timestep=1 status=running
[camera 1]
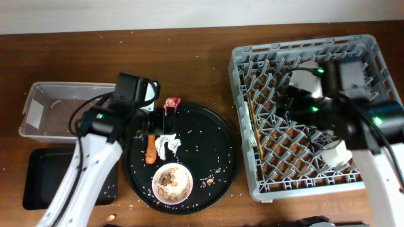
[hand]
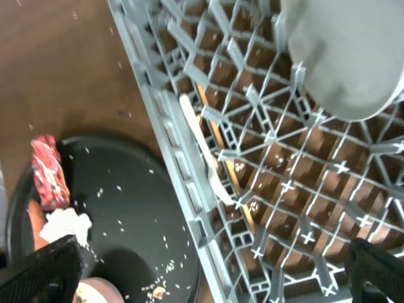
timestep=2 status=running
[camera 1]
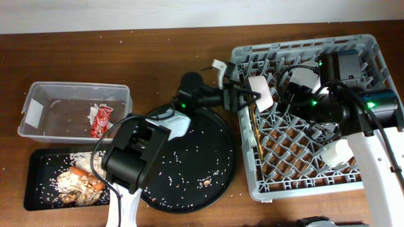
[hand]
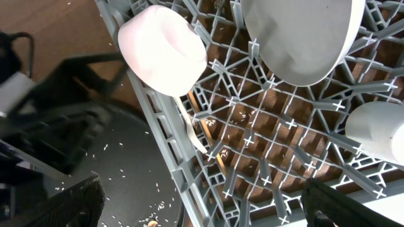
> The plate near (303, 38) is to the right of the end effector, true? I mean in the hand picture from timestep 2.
yes
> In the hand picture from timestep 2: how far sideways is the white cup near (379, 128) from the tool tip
0.195 m to the right
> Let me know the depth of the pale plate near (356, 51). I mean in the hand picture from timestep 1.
roughly 0.253 m
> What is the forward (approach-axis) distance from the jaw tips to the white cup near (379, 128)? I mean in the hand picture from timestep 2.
roughly 0.124 m
